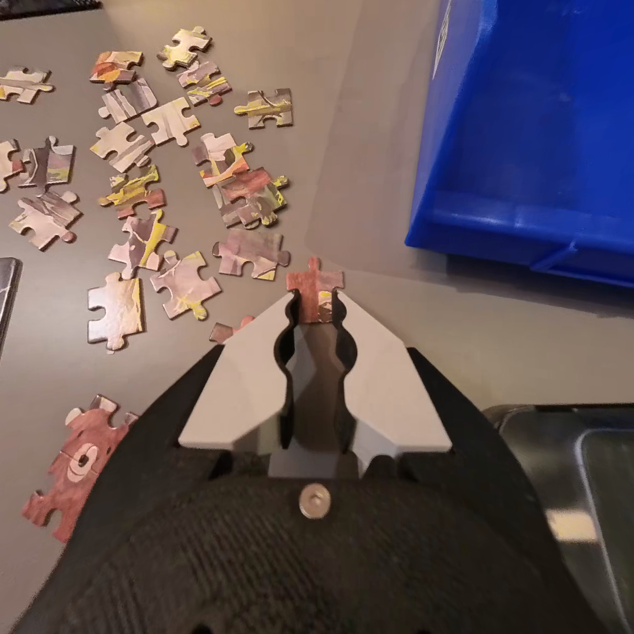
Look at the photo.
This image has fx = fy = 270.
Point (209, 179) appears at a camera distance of 17.8 centimetres.
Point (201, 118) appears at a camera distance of 19.2 centimetres.
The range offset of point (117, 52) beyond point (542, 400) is 7.2 centimetres.
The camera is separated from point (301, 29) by 21.1 centimetres.
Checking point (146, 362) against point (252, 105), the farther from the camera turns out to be point (252, 105).
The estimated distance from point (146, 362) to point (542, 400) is 21.4 centimetres.
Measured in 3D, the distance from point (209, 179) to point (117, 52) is 14.9 centimetres.
